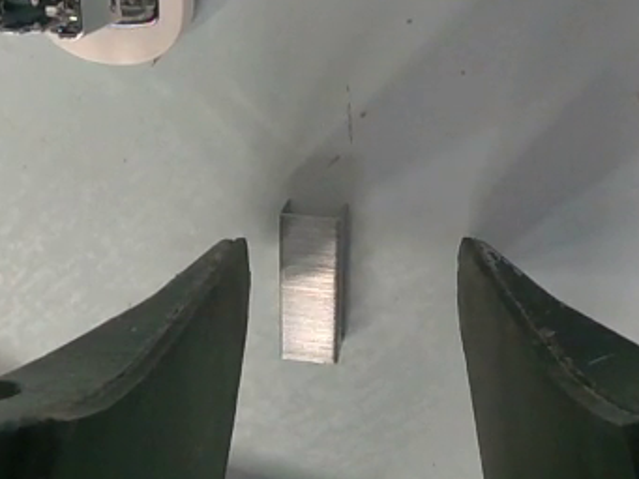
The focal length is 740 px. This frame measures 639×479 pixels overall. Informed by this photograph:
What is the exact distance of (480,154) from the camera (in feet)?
0.468

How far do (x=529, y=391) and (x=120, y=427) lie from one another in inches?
1.85

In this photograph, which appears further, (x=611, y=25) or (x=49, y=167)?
(x=49, y=167)

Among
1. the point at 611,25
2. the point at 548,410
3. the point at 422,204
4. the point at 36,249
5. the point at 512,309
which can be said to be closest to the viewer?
the point at 548,410

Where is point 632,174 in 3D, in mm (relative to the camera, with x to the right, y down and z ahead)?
(61, -12, 138)

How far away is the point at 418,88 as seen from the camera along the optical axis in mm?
139

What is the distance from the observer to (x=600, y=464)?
0.207ft

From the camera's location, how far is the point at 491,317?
0.364ft

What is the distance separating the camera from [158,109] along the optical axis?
0.152 m

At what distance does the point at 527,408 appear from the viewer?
9.0 centimetres

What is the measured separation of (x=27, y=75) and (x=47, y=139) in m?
0.014

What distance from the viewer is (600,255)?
147 mm

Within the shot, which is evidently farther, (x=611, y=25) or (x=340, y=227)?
(x=340, y=227)

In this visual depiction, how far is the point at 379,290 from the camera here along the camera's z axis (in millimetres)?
161

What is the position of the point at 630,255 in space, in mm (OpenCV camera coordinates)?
(63, 3, 146)

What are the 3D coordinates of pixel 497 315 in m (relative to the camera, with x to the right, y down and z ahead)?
(0.026, 0.011, 0.107)

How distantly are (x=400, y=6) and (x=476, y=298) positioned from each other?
0.055 m

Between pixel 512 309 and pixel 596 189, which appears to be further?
pixel 596 189

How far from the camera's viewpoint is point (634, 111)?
133mm

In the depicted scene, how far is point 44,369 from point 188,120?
0.077m

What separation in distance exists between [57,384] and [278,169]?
0.266ft

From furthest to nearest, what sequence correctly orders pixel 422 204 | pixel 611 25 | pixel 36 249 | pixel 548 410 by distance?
1. pixel 36 249
2. pixel 422 204
3. pixel 611 25
4. pixel 548 410
